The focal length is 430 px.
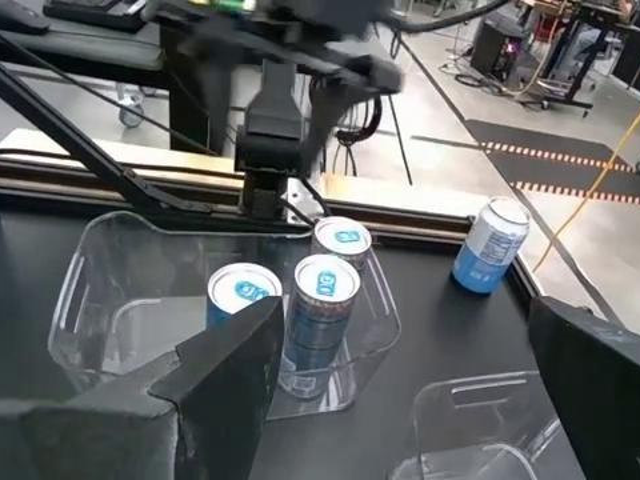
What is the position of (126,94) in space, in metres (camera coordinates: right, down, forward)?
(-0.997, -0.758, 2.360)

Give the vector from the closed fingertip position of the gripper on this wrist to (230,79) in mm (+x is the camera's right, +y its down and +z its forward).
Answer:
(-81, -126, 189)

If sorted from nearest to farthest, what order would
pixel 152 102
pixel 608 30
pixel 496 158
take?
pixel 152 102
pixel 496 158
pixel 608 30

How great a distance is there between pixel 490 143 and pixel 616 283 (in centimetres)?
148.5

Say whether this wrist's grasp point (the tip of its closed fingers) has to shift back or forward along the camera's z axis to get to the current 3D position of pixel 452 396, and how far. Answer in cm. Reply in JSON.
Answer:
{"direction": "forward", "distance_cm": 23.0}

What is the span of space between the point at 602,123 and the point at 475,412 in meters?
4.940

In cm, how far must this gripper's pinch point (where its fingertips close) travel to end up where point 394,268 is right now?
48.7

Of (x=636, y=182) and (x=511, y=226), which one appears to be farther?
(x=636, y=182)

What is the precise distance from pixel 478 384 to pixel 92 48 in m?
0.836

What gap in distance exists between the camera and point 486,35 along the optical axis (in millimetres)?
4548

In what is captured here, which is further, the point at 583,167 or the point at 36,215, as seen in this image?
the point at 583,167

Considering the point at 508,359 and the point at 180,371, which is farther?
the point at 508,359

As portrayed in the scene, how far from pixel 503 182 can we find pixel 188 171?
259.0 centimetres

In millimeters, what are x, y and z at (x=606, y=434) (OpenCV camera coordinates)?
(51, 35, 72)

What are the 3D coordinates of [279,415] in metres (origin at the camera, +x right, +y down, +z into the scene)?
(-0.035, 0.156, 0.391)

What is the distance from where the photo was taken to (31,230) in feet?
1.719

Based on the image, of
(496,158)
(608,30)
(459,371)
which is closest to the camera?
(459,371)

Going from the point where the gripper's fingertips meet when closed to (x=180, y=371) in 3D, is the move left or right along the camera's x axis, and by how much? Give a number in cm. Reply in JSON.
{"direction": "left", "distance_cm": 4.4}

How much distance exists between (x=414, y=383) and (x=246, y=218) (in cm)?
29.4

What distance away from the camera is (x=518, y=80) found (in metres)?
4.430

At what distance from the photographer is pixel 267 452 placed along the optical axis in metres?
0.371

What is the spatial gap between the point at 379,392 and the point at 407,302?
0.142 m

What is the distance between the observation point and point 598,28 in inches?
152.25

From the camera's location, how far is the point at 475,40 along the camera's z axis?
15.383 feet

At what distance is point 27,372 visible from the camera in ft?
1.290

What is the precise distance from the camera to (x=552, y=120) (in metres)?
3.928

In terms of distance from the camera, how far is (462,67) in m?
4.669
